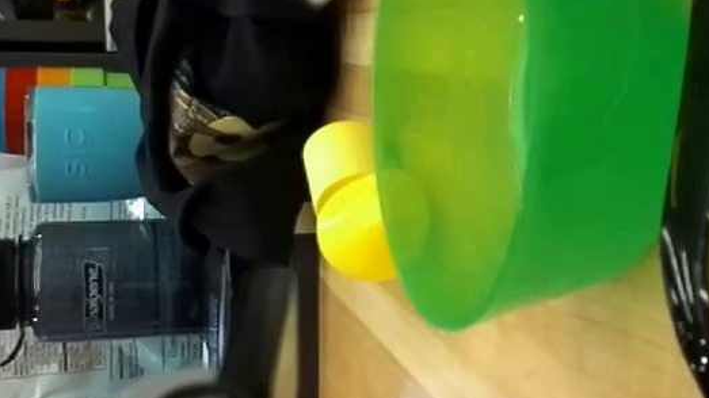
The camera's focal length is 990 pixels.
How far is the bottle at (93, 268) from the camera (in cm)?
71.1
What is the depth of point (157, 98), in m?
0.56
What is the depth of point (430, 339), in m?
0.42
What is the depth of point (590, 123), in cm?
20.6
